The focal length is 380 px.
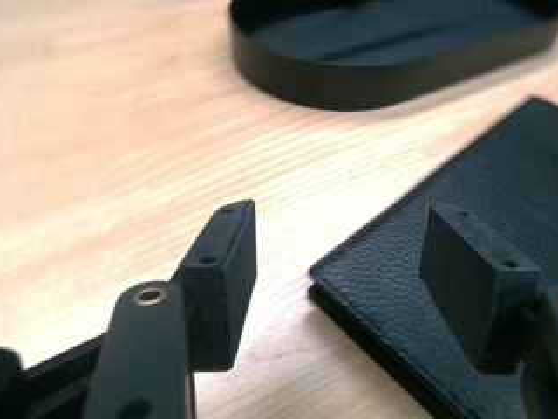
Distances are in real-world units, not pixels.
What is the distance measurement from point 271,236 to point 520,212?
0.393 ft

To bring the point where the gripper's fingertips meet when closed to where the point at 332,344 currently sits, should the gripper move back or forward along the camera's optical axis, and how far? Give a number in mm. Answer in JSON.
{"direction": "forward", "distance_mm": 25}

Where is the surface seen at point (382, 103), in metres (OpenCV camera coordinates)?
(0.066, -0.067, 0.236)

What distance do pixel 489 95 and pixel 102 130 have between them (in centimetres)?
25.3

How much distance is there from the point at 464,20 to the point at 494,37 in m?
0.131

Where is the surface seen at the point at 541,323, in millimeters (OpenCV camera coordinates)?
(45, 20, 62)

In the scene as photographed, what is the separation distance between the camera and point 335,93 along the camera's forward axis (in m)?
0.224

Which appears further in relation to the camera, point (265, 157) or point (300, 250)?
point (265, 157)

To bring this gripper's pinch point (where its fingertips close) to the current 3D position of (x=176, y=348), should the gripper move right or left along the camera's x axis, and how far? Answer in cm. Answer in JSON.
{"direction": "left", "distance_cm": 3.2}

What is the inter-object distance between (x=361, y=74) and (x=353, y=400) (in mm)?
169

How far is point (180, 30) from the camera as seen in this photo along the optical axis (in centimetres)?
29.9

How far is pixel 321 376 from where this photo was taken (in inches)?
5.11

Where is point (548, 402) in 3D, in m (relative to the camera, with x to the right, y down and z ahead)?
(0.044, 0.031, 0.058)

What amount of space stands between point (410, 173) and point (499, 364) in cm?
14.1

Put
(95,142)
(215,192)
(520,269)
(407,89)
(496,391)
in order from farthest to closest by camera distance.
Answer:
(407,89) > (95,142) > (215,192) > (496,391) > (520,269)

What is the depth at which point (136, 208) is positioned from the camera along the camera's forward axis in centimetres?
17.7

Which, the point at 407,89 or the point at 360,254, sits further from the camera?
the point at 407,89

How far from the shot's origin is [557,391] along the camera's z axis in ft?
0.191

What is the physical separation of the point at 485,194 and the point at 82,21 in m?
0.313

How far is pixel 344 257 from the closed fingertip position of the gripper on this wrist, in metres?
0.042

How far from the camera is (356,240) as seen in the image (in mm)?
158

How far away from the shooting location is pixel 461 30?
1.086 feet

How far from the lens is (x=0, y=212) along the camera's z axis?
0.173m

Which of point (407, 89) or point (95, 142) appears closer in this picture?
point (95, 142)

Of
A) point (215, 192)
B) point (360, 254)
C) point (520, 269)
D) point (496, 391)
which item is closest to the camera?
point (520, 269)

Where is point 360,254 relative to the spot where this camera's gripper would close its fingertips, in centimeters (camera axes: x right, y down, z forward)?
(1.6, 1.1, 4.0)

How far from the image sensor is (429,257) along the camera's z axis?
95 mm
